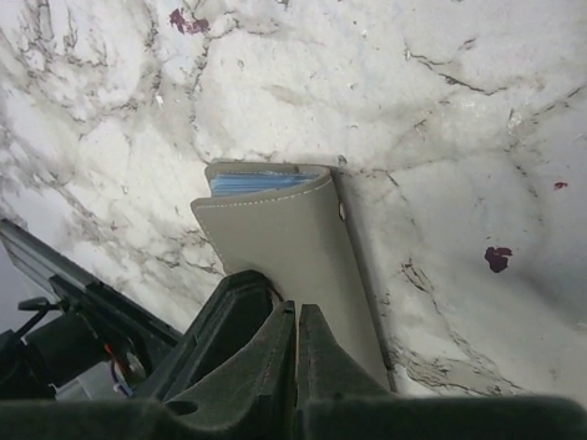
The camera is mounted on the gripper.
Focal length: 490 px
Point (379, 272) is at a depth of 18 centimeters.
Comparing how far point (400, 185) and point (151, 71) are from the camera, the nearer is point (400, 185).
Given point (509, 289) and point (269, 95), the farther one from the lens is point (269, 95).
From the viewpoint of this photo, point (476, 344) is 16 centimeters away.
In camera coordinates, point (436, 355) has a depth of 18 centimeters.
